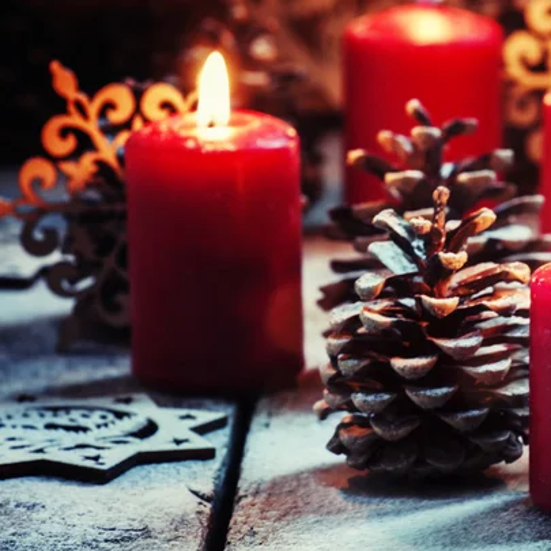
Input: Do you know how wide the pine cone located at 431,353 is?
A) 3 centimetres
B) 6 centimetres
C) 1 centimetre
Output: B
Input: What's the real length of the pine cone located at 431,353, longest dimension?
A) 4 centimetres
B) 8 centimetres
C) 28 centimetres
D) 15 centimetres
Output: B
